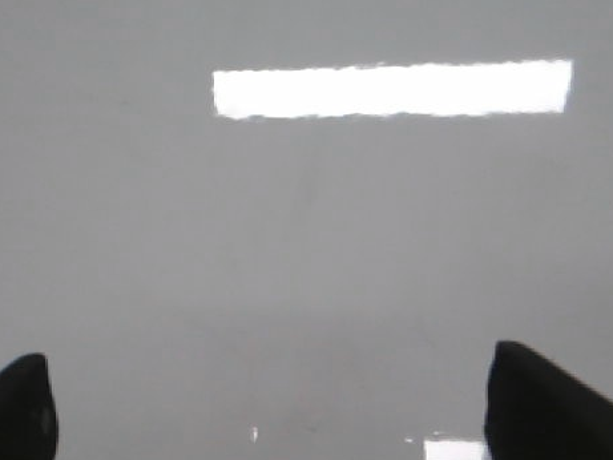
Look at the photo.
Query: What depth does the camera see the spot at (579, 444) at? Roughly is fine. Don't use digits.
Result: nine centimetres
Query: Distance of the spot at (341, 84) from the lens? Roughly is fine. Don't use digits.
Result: thirty-seven centimetres
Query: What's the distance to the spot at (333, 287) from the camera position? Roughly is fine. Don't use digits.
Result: thirty-four centimetres
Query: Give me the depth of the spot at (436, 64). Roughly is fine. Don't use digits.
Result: thirty-seven centimetres
